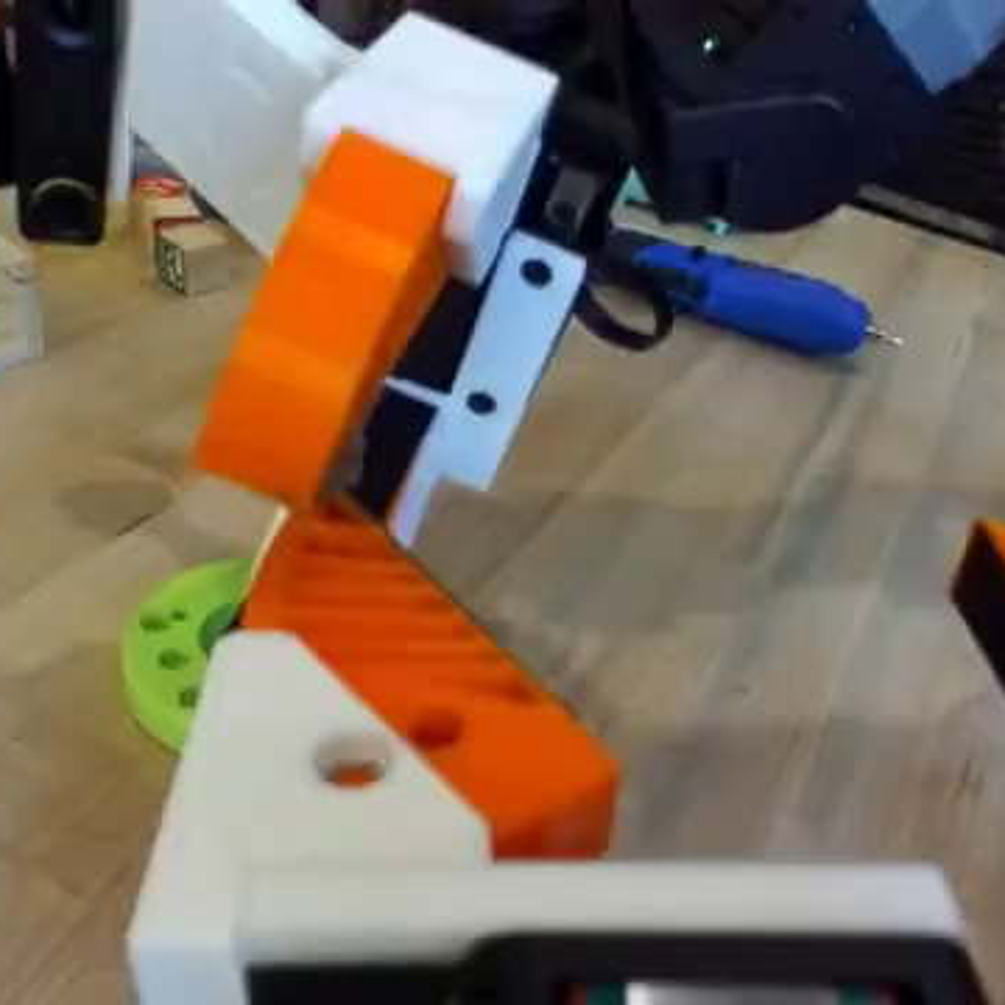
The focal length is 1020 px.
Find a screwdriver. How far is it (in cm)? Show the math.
Position in the image: (785, 308)
Endpoints: (741, 332), (761, 265)
Size in pixels = √((761 − 741)² + (332 − 265)²) = 70 px
Physical size ≈ 4.3 cm
Depth = focal length × physical size / size in pixels = 1020 × 4.3 / 70 = 62.7 cm
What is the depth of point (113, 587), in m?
0.40
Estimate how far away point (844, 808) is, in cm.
36.7
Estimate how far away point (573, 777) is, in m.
0.10
